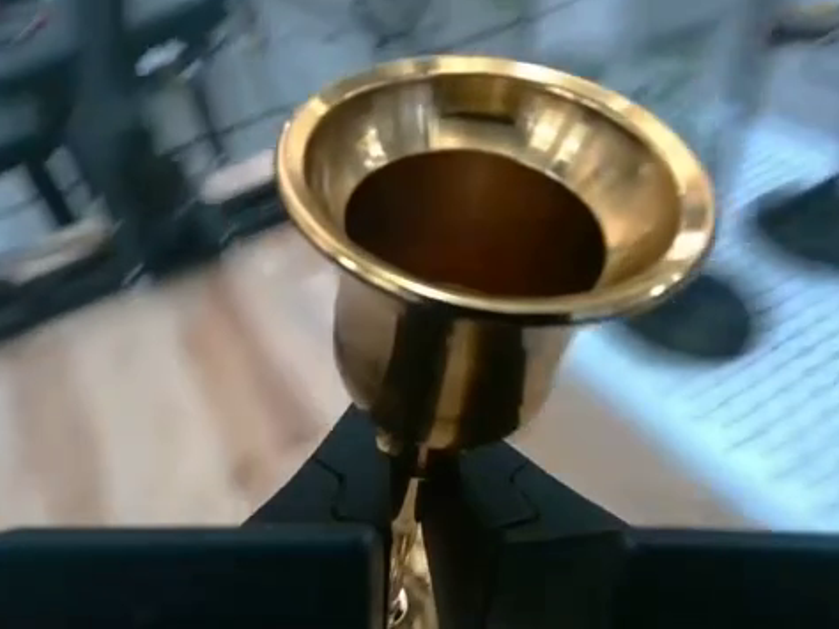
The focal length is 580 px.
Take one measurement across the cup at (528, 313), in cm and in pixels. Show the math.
Real size ~ 4.2 cm
Opposite edges: (336, 363), (694, 271)
Apparent size = sqrt((694 - 336)**2 + (363 - 271)**2) = 370 px
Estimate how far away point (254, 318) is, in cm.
55.9
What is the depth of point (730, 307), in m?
0.263
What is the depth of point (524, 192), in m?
0.083
